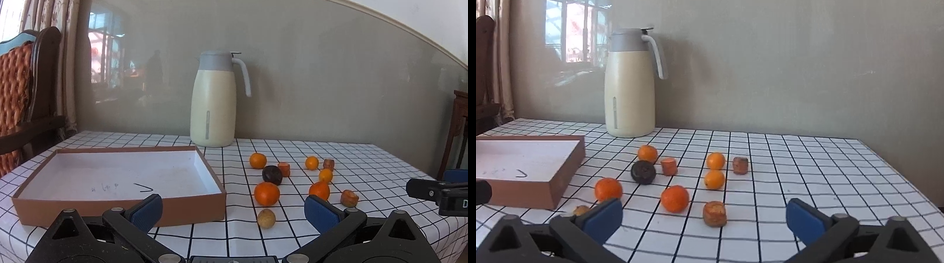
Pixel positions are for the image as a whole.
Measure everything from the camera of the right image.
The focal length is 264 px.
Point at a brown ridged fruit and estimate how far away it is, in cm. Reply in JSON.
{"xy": [714, 213], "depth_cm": 32.0}
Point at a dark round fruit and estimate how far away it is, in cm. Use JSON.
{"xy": [643, 172], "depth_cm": 42.0}
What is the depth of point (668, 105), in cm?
74.7
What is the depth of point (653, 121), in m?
0.679
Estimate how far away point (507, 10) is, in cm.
67.7
